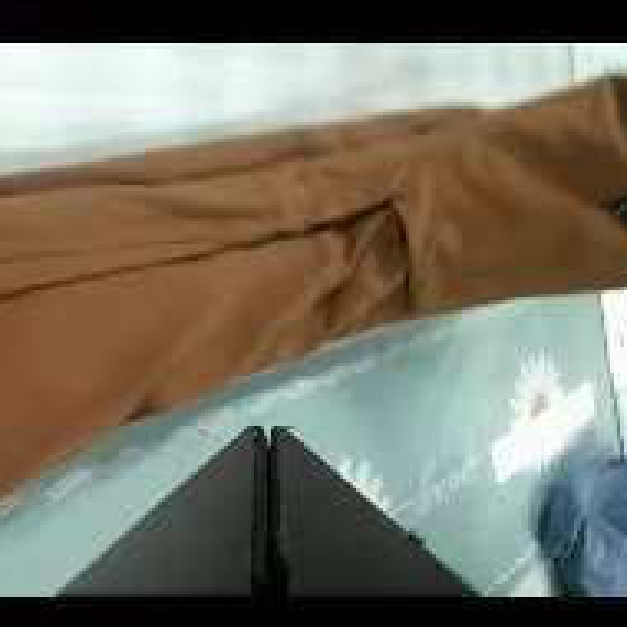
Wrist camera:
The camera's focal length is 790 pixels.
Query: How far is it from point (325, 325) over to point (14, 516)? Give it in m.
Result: 0.236m
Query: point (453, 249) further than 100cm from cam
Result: No
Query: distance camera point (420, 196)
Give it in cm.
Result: 52.2cm
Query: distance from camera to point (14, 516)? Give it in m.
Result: 0.361m
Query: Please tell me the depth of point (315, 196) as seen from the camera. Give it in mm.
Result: 506mm
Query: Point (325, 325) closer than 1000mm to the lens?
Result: Yes
